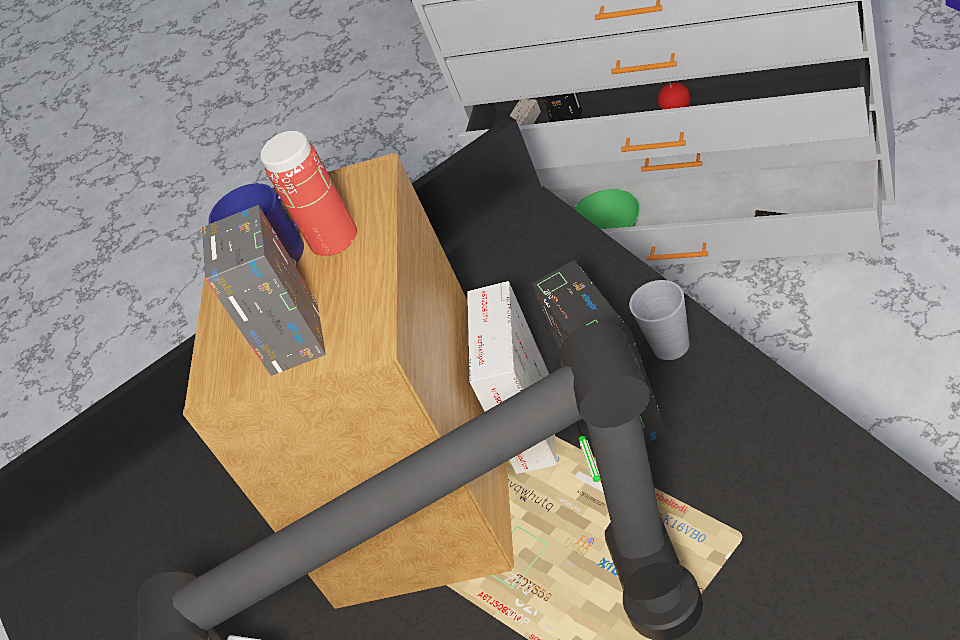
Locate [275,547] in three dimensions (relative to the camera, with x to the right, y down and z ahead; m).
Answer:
(-0.209, 0.233, 1.321)

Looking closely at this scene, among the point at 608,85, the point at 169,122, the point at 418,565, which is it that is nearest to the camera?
the point at 418,565

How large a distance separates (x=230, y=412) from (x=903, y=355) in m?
1.517

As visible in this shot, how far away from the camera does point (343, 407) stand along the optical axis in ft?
4.679

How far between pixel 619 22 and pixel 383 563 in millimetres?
1299

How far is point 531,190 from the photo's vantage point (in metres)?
2.203

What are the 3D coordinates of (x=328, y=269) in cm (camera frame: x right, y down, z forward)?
(-17.7, -5.9, 151.0)

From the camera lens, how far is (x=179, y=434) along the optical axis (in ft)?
6.768

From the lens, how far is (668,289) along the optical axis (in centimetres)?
180.2

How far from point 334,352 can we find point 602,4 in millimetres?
1313

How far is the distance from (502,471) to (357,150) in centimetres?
188.0

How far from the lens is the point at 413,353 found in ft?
4.760

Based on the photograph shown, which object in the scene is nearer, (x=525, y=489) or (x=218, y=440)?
(x=218, y=440)

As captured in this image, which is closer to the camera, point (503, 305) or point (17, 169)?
point (503, 305)

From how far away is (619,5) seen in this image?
8.143 ft

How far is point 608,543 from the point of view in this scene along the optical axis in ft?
4.905

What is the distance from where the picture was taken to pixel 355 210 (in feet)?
5.142
